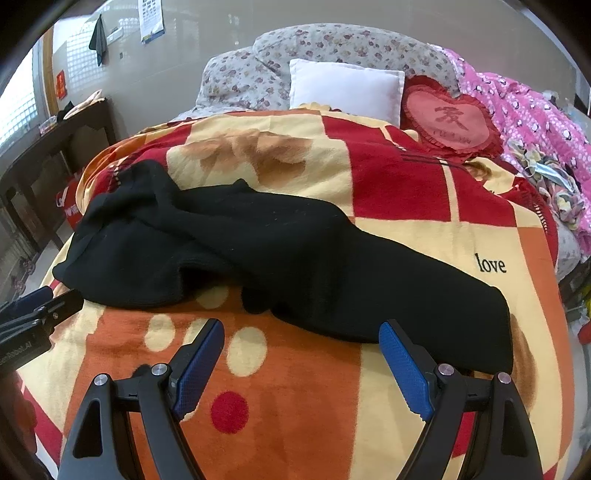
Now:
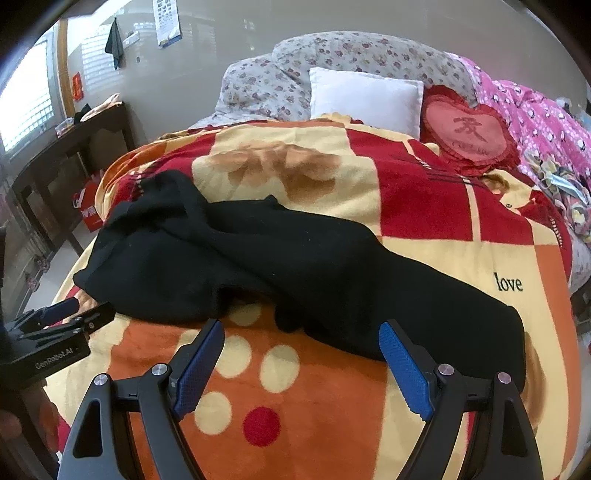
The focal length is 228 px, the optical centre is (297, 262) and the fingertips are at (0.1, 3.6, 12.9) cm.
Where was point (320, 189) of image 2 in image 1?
[291, 172]
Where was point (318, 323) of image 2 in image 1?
[286, 304]
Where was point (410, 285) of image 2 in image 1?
[383, 264]
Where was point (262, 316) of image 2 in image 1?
[228, 298]
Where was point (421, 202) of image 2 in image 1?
[395, 183]
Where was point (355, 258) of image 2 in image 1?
[324, 237]
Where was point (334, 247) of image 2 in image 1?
[300, 225]
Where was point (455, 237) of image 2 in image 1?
[432, 218]
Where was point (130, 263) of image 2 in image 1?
[104, 253]
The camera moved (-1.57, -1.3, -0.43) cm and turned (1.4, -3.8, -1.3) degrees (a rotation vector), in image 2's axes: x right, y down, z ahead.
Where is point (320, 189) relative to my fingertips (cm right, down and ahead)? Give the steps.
Same point in image 1: (291, 172)
Lens distortion: too large to triangulate
Depth: about 25.8 cm
Right of the camera: about 2.8 cm
Down from the camera: about -8.6 cm
Offset = (right, down, depth) - fingertips = (2.8, -8.6, 25.8) - (0.1, 3.6, 12.9) = (2.7, -12.2, 12.9) cm
Between the fingers? no
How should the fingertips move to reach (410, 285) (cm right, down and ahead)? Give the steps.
Same point in image 1: (383, 264)
Lens distortion: too large to triangulate
Depth: about 18.4 cm
Right of the camera: about 10.0 cm
Down from the camera: about 2.1 cm
Offset = (right, down, depth) - fingertips = (10.0, 2.1, 18.4) - (0.1, 3.6, 12.9) = (9.9, -1.5, 5.5) cm
Between the fingers? no
